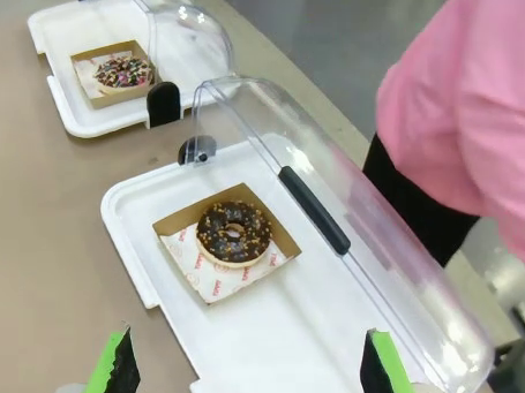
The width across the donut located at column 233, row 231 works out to 9.2 cm.
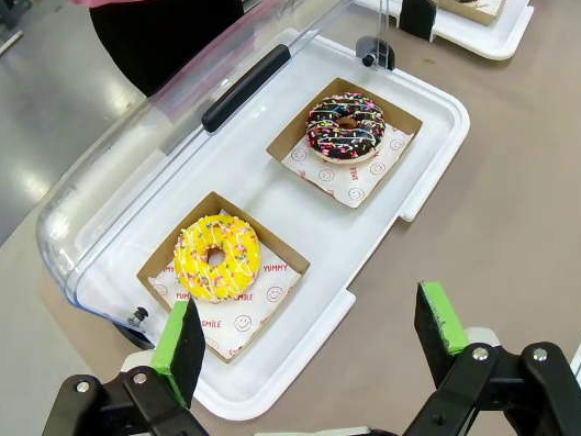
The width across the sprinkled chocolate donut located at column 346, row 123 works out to 9.1 cm.
